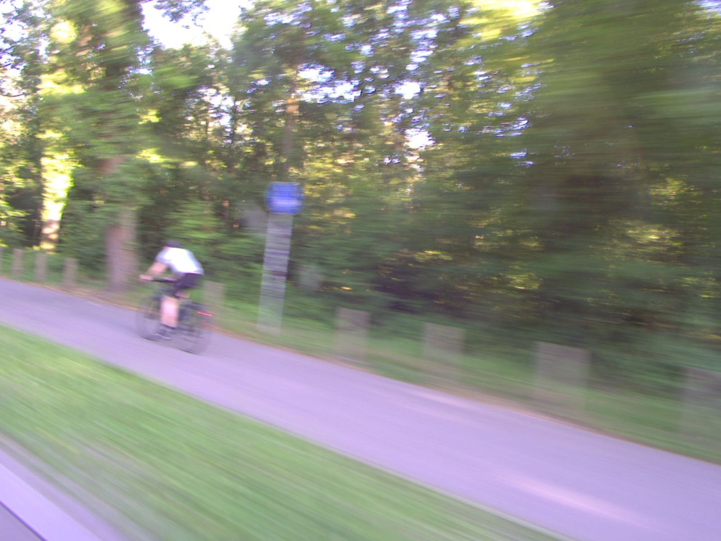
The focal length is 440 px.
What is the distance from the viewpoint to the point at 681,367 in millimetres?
6628

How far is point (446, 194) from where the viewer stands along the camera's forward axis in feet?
32.7

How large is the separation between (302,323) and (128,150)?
5976mm

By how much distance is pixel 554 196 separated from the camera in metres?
8.80

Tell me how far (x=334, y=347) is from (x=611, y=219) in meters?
5.58

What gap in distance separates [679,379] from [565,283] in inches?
88.8

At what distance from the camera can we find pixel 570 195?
8.06m

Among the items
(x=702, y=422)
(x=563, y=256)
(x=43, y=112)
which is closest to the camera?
(x=702, y=422)

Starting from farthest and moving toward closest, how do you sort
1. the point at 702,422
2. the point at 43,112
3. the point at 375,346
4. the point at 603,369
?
the point at 43,112 > the point at 375,346 > the point at 603,369 > the point at 702,422

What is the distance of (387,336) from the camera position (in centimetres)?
1046

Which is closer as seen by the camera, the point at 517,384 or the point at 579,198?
the point at 517,384

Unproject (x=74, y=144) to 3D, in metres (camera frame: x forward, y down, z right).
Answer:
(10.78, -2.90, -6.86)

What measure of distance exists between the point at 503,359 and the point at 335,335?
3675 millimetres

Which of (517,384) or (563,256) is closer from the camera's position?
(517,384)

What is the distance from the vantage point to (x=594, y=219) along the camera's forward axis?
8.08 meters

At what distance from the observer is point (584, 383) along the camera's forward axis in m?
6.92

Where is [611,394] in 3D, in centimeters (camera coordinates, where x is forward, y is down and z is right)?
(675, 183, 385)

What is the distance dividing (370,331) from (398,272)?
25.0 ft

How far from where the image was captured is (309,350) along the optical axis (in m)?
7.72

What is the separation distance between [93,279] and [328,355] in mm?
11819

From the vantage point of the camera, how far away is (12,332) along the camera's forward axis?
6.37 metres

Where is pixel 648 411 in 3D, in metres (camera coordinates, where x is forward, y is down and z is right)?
(5.99, 1.85, 3.93)
